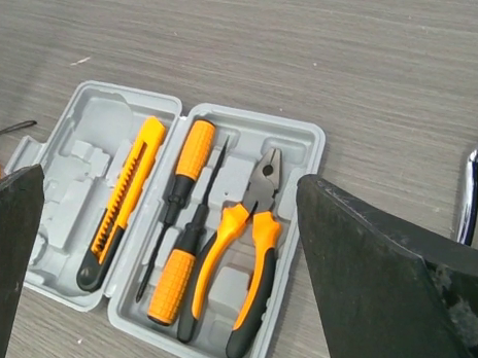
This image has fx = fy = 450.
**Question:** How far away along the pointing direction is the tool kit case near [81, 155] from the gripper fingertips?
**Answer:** about 6.5 in

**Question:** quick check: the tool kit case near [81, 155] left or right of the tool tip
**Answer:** left

